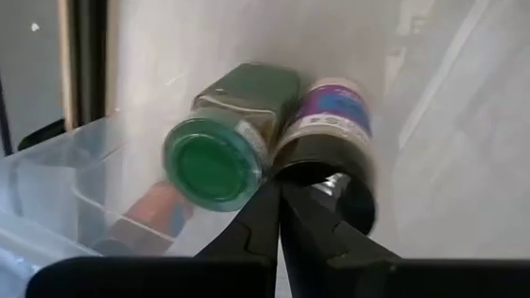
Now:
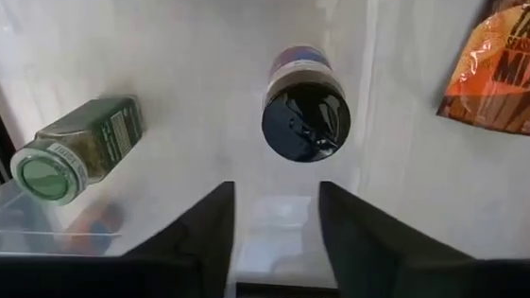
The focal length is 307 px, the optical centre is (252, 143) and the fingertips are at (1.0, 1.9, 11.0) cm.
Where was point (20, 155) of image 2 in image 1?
[188, 128]
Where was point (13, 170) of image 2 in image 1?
[168, 143]
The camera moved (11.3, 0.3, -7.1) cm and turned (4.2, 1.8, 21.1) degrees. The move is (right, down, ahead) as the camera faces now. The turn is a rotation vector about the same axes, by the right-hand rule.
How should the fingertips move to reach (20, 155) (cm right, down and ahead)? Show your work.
In image 1: (188, 128)
Lens distortion: small
With the camera's turn undone = (188, 128) rotated by (-4.2, -1.8, -21.1) degrees = (181, 176)
Parallax in x = 181 − 20 = 161 px
Pixels from centre = 181 − 252 = -71 px
Depth = (focal length × move right − pixels from centre × move ahead) / parallax = (307 × 11.3 − (-71) × (-7.1)) / 161 = (3469.1 − 504.1) / 161 = 2965 / 161 = 18.4 cm
Right of the camera ≈ -14.1 cm
Down from the camera ≈ 0.7 cm
Offset = (right, down, depth) − fingertips = (-14.1, 0.7, 18.4) − (1.0, 1.9, 11.0) = (-15.1, -1.2, 7.4) cm
Is that point where the fingertips would close? no
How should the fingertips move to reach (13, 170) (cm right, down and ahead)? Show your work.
In image 1: (168, 143)
Lens distortion: small
With the camera's turn undone = (168, 143) rotated by (-4.2, -1.8, -21.1) degrees = (167, 198)
Parallax in x = 167 − 13 = 154 px
Pixels from centre = 167 − 252 = -85 px
Depth = (focal length × move right − pixels from centre × move ahead) / parallax = (307 × 11.3 − (-85) × (-7.1)) / 154 = (3469.1 − 603.5) / 154 = 2865.6 / 154 = 18.6 cm
Right of the camera ≈ -14.7 cm
Down from the camera ≈ 1.6 cm
Offset = (right, down, depth) − fingertips = (-14.7, 1.6, 18.6) − (1.0, 1.9, 11.0) = (-15.7, -0.3, 7.6) cm
Is that point where the fingertips would close? no
